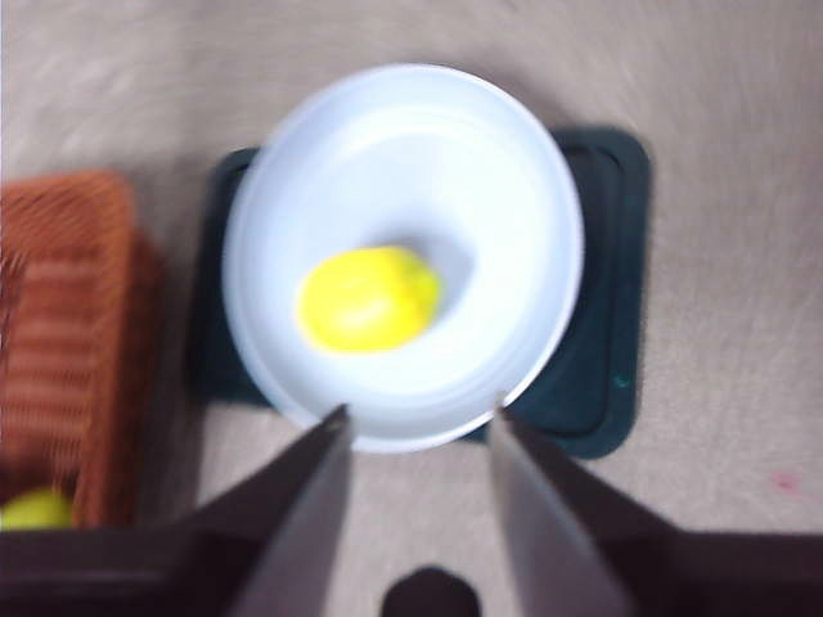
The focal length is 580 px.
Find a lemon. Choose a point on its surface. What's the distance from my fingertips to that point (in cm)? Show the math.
Where the fingertips would meet: at (426, 445), depth ~ 12.3 cm
Lemon: at (369, 298), depth ~ 26.0 cm
Forward = object depth - fingertip depth = 26.0 - 12.3 = 13.7 cm
Right of the fingertips ~ -2.4 cm
Down from the fingertips ~ -3.3 cm
Distance = sqrt(forward**2 + right**2 + down**2) = sqrt(13.7**2 + (-2.4)**2 + (-3.3)**2) = 14.3 cm
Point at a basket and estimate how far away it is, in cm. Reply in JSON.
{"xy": [81, 273], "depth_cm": 41.1}
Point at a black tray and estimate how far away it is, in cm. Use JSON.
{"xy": [579, 401], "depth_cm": 27.3}
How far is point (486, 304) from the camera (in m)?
0.29
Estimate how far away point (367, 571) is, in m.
0.31
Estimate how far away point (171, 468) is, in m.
0.37
